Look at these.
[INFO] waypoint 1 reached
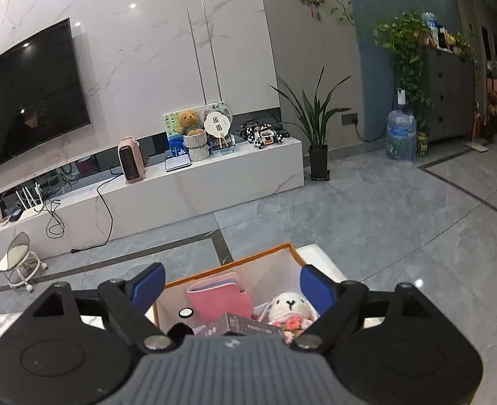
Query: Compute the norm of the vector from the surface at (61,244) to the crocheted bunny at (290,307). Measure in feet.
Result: 5.1
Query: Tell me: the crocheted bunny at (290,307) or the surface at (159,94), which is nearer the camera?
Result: crocheted bunny at (290,307)
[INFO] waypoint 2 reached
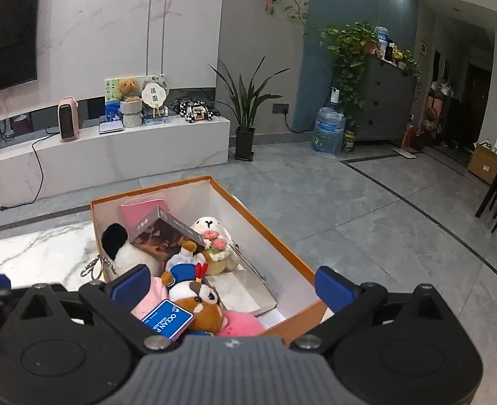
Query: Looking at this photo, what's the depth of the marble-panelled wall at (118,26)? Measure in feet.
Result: 3.8
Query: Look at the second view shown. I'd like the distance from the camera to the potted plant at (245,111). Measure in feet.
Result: 5.6
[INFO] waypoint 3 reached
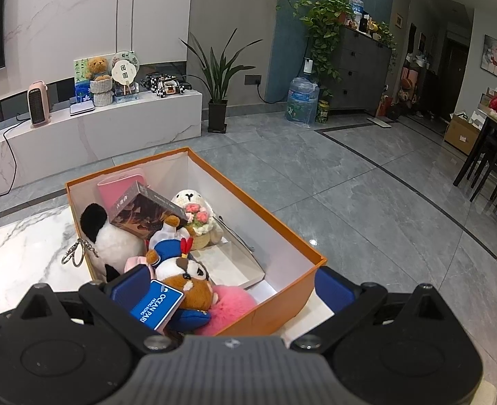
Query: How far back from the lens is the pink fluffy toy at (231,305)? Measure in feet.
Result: 0.8
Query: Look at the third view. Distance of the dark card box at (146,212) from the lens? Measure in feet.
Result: 0.9
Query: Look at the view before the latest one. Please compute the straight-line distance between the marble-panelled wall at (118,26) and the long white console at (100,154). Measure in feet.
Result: 2.7
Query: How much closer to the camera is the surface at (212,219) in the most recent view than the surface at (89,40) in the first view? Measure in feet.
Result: 2.4
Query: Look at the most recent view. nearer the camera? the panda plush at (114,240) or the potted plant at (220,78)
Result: panda plush
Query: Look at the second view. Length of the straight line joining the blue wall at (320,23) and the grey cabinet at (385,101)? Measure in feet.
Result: 3.5
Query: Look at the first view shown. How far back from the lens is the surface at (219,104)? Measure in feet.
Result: 5.0
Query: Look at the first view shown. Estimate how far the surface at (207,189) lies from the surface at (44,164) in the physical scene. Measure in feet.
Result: 3.8
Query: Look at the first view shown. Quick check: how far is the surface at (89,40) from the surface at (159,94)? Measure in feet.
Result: 2.0
